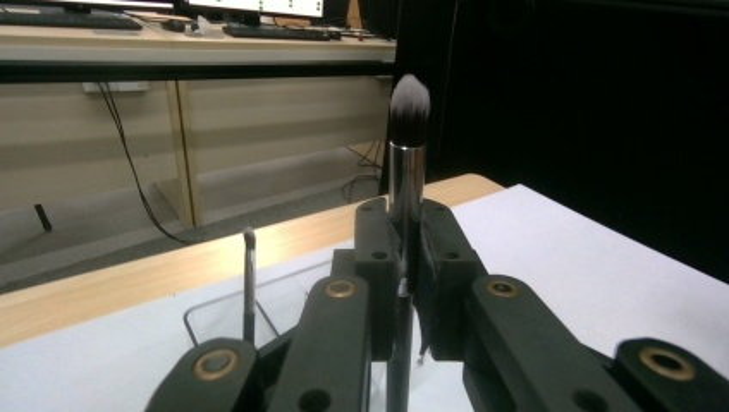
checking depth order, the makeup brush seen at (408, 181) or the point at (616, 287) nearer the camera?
Should be the makeup brush seen at (408, 181).

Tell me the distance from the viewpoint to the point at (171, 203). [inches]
It's 64.1in away.

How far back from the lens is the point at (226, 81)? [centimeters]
Depth: 139.1cm.

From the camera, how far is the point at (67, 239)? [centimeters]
I'd estimate 145.2cm.

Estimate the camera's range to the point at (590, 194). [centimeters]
112.2cm or so.

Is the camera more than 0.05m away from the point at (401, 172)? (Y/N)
Y

